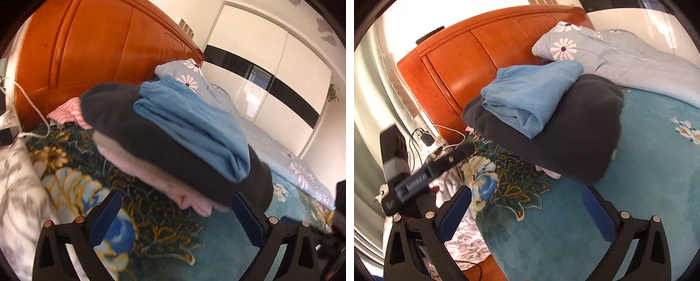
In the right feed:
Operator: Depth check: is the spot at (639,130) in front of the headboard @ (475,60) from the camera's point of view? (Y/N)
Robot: Y
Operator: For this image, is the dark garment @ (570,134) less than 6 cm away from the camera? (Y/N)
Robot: N
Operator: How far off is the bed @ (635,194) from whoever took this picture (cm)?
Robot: approximately 15.7 cm
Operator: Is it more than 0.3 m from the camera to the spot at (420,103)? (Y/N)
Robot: Y
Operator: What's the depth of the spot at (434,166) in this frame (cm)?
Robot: approximately 11.3 cm
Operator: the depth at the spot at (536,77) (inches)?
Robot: approximately 8.8 in
